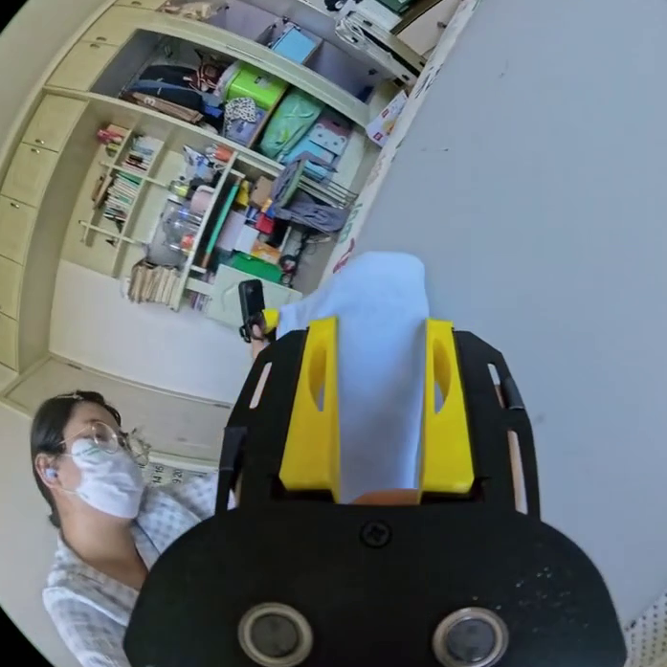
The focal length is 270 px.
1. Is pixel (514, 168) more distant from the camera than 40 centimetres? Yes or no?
No
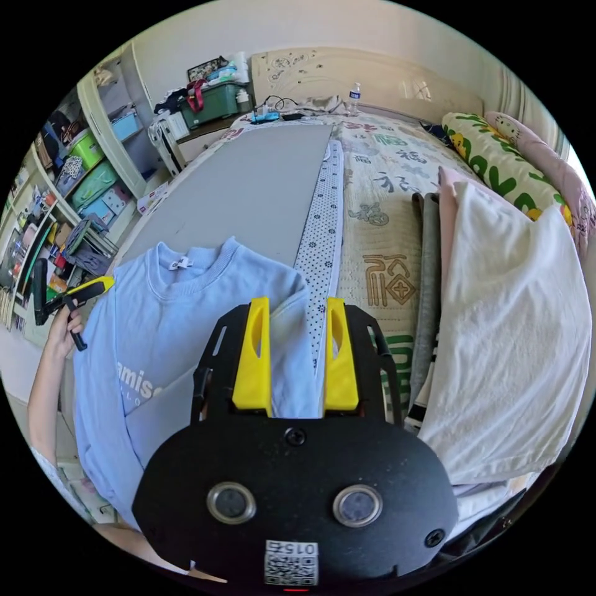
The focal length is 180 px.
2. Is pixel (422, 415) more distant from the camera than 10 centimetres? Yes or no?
Yes
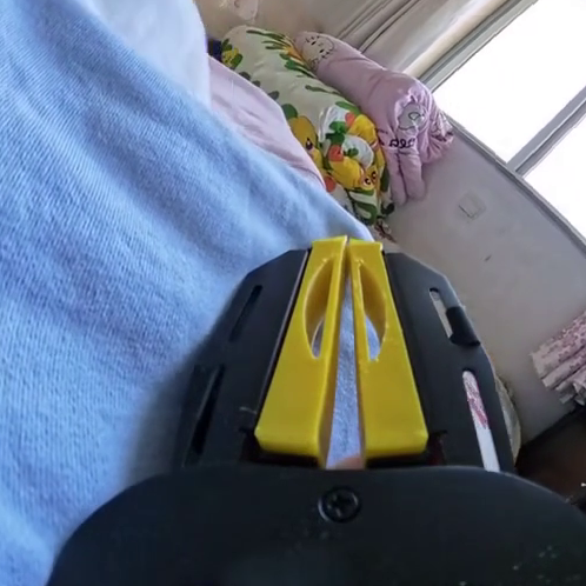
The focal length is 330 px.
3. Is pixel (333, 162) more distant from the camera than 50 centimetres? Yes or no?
Yes
